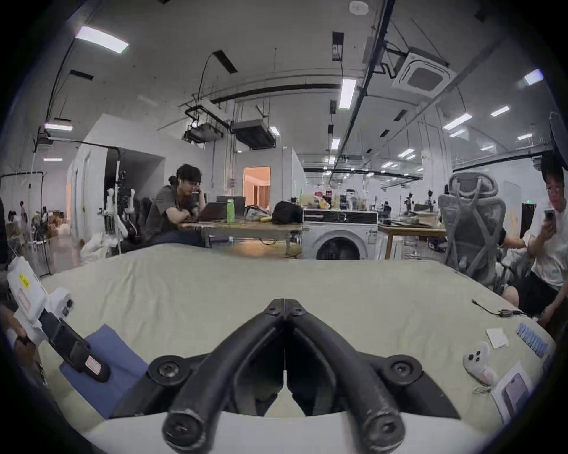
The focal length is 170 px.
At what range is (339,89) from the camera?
2.869 meters

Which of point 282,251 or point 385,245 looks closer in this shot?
point 385,245

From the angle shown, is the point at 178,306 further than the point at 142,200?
No

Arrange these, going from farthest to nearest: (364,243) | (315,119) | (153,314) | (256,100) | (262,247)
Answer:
(315,119) > (256,100) > (262,247) > (364,243) > (153,314)

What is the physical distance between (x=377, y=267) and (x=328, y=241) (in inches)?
19.79

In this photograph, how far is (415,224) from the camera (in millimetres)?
1115

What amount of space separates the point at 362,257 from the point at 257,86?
5.367 metres

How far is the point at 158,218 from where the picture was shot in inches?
47.74

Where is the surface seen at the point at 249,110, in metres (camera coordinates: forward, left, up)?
(5.660, 1.381, 4.749)

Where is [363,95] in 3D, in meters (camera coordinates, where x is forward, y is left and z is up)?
(2.809, -1.847, 3.065)

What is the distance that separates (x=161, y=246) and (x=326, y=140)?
318.39 inches

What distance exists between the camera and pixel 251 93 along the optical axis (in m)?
3.220

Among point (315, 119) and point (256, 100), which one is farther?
point (315, 119)

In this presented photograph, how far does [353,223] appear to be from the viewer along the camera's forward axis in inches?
46.12

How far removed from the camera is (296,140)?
7.360 meters

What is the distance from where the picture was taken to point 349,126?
4.875m

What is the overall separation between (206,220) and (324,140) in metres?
7.701

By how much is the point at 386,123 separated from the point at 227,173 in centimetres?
743.0

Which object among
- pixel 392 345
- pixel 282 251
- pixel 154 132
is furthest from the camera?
pixel 154 132

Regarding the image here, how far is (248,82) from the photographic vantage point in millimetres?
3696

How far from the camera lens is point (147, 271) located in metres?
0.589

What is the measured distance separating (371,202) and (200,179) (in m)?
7.298

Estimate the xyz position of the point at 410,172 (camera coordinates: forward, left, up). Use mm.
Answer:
(6173, -5955, 2563)
